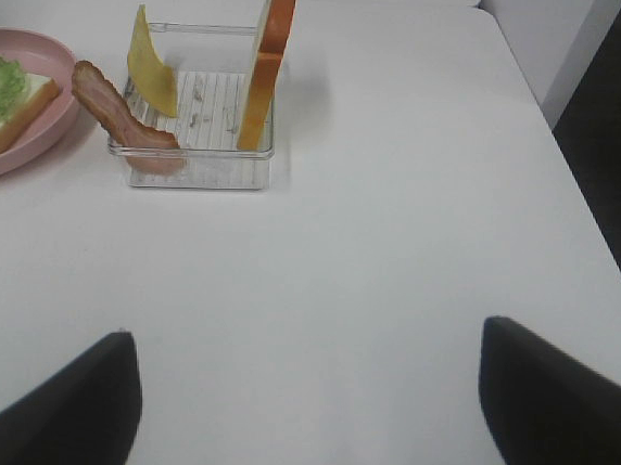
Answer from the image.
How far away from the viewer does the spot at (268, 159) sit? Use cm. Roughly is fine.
44 centimetres.

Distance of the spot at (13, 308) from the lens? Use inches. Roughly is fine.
15 inches, roughly.

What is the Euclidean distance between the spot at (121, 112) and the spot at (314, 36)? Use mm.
283 millimetres or so.

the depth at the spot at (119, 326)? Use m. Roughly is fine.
Approximately 0.38 metres.

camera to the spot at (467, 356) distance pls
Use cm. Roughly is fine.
Somewhere near 38 centimetres.

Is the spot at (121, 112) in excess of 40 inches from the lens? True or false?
false

